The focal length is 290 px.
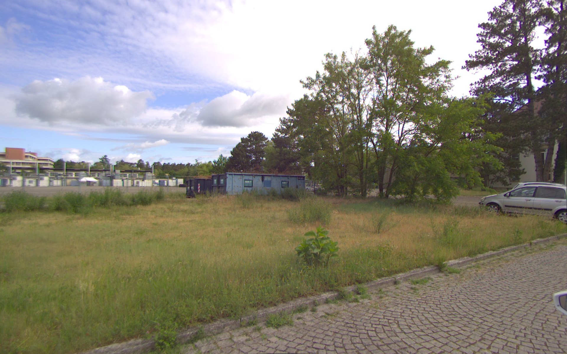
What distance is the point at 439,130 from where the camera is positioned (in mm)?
13156

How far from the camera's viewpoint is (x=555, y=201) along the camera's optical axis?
11.6 meters

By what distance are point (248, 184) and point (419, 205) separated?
10626mm

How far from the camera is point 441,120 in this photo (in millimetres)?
13012

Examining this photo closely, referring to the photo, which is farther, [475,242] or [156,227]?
[156,227]

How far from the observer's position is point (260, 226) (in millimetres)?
9303

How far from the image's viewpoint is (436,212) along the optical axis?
1280 centimetres

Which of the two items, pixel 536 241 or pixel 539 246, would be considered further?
pixel 536 241

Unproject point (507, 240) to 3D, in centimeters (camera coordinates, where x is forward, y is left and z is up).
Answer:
(745, -569, -151)

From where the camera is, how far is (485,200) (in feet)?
45.3

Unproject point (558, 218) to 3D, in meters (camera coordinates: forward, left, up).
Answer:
(11.51, -10.80, -1.51)

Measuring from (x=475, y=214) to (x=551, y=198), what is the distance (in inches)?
114

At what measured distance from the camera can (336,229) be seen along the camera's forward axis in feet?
28.9

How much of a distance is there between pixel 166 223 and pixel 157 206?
4389 millimetres

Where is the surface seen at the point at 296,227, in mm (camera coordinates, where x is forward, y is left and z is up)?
(8977, -339, -1434)

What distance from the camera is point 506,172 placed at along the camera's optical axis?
49639mm

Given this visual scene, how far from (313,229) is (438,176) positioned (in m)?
7.99

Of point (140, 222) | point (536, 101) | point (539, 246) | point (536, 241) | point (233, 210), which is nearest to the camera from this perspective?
point (539, 246)

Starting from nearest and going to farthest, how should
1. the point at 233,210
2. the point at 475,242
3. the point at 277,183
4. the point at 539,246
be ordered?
1. the point at 475,242
2. the point at 539,246
3. the point at 233,210
4. the point at 277,183

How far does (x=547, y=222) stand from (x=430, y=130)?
6.06 meters

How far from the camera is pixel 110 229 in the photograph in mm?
8167

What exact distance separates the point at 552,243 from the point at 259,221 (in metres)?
8.22

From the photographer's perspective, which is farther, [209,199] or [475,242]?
[209,199]
